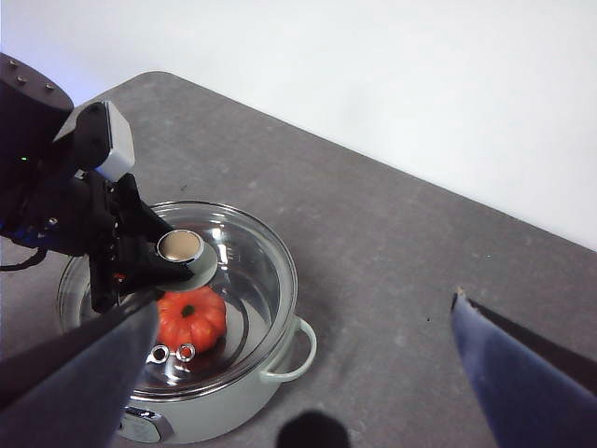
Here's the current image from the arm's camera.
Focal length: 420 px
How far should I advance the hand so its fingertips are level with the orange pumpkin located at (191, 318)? 26.4 cm.
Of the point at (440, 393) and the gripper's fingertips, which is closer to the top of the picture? The gripper's fingertips.
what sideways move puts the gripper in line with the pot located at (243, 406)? Left: 6.2 cm.
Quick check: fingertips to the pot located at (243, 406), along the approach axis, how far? 21.3 cm.
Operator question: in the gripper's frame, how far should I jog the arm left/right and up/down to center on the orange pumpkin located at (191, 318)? Left: 12.0 cm, down: 18.4 cm.
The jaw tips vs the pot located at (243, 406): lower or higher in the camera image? Higher.
